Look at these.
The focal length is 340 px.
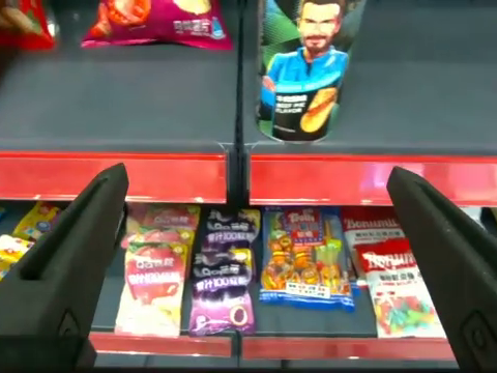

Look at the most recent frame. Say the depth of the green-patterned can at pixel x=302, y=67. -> 21.6 cm
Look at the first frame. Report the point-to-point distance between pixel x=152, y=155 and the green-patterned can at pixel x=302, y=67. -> 12.3 cm
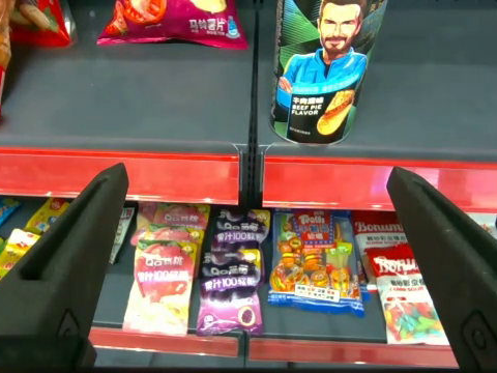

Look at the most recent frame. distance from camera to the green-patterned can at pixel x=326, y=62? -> 20.9 cm
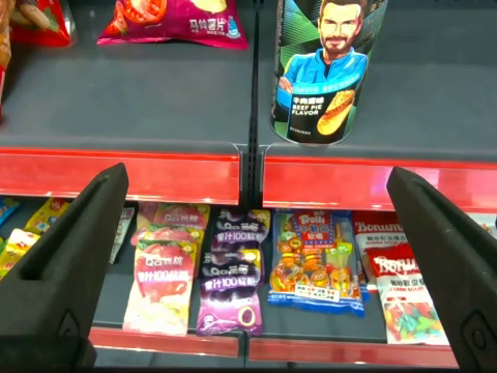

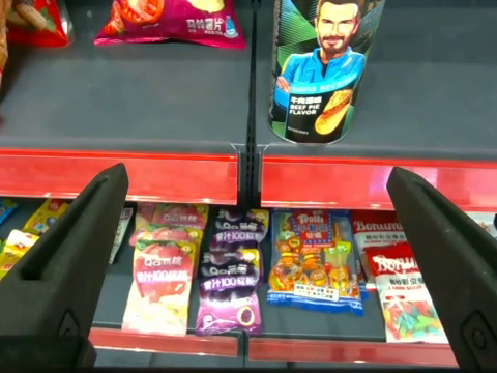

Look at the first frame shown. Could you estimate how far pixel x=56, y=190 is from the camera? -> 26.4 cm
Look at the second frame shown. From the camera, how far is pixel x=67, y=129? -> 26.9 cm
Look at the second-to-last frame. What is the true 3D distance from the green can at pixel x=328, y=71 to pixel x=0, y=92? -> 29.0 cm
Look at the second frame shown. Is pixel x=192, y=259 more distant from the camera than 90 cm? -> No
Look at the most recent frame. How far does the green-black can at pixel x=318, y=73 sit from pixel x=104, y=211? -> 16.3 cm
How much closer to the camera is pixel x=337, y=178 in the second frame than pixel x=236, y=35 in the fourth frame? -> 11.8 cm
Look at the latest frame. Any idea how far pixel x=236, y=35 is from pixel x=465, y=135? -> 24.2 cm
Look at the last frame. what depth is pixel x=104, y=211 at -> 10.0 cm
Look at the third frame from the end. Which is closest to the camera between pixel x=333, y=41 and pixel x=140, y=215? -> Pixel x=333, y=41
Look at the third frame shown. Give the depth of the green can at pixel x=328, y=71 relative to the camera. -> 21.3 cm
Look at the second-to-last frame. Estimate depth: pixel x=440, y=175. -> 24.9 cm
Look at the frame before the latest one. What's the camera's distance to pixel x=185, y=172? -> 25.3 cm
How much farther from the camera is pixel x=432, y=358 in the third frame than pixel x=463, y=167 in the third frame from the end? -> 31.1 cm
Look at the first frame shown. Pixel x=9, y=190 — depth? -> 26.6 cm
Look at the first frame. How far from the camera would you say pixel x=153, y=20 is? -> 35.1 cm
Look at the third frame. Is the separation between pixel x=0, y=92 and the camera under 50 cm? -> Yes
